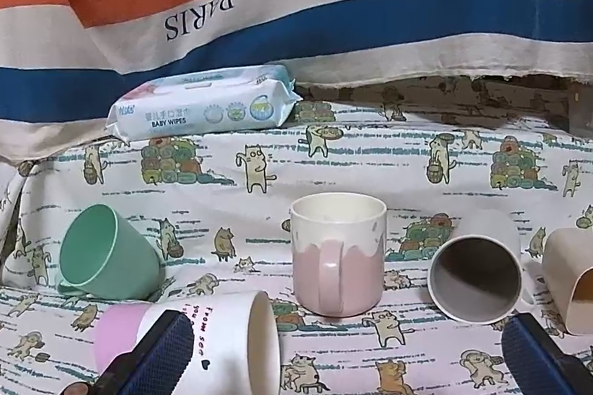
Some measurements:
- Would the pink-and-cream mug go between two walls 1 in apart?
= no
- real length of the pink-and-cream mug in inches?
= 4.6
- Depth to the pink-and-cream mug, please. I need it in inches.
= 11.1
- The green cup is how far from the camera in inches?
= 13.3
